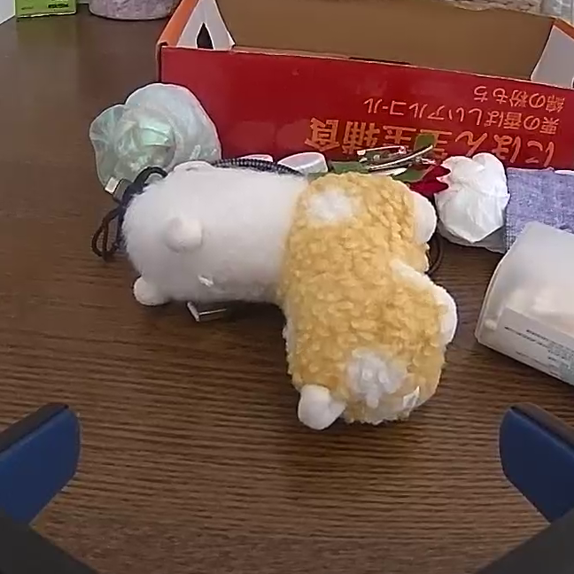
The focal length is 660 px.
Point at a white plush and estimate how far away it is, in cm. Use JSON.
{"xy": [208, 234], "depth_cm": 24.3}
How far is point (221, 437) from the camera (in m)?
0.223
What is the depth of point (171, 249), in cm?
24.1
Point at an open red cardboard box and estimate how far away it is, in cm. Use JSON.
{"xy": [412, 123], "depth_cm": 38.2}
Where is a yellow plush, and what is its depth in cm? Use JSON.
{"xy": [359, 305], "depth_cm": 21.2}
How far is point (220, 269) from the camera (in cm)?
24.6
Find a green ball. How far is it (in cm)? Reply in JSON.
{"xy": [151, 132], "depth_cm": 32.3}
